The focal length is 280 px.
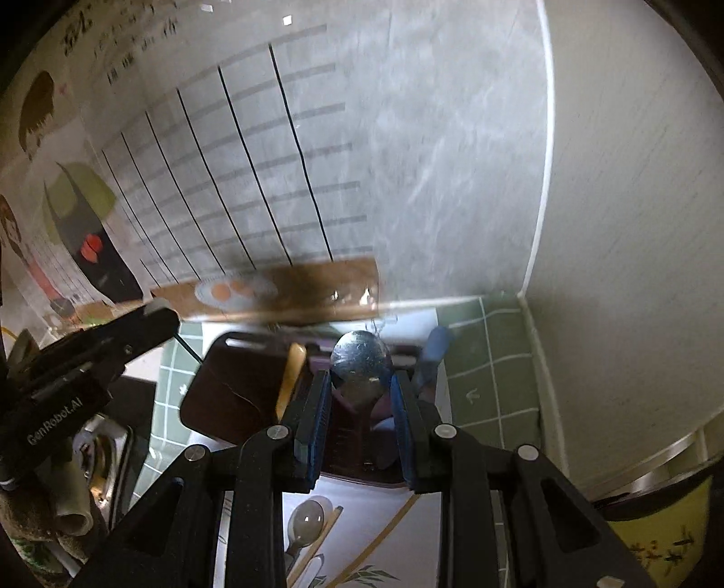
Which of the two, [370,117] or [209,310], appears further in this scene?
[209,310]

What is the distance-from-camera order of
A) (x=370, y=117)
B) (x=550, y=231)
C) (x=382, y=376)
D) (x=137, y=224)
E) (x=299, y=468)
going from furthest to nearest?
(x=137, y=224)
(x=550, y=231)
(x=370, y=117)
(x=382, y=376)
(x=299, y=468)

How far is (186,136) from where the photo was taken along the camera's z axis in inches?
6.24

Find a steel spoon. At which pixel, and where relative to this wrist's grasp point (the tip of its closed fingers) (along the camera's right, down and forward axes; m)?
(361, 367), offset (-0.001, -0.011, -0.011)

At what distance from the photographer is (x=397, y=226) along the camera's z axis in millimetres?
217

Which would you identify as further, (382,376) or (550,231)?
(550,231)

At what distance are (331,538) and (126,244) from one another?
1.271ft

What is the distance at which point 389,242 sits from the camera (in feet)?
0.754

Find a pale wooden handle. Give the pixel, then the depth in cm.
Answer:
(290, 376), 19.7 cm

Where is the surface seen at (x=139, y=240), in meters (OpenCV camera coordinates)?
(-0.254, -0.077, 0.239)

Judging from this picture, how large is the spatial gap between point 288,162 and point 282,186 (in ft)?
0.070

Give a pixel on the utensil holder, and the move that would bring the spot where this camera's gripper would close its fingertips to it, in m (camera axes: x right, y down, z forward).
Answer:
(217, 389), offset (-0.126, 0.035, 0.083)

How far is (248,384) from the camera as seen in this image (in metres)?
0.221

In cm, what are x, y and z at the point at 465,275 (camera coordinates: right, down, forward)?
(9.8, -3.0, 24.7)

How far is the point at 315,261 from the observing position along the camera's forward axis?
251 mm

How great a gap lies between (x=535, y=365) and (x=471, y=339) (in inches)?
2.64

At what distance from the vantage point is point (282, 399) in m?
0.202

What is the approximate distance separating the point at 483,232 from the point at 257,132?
7.63 inches

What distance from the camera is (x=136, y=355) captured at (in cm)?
11.1

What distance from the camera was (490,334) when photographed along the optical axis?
237 millimetres
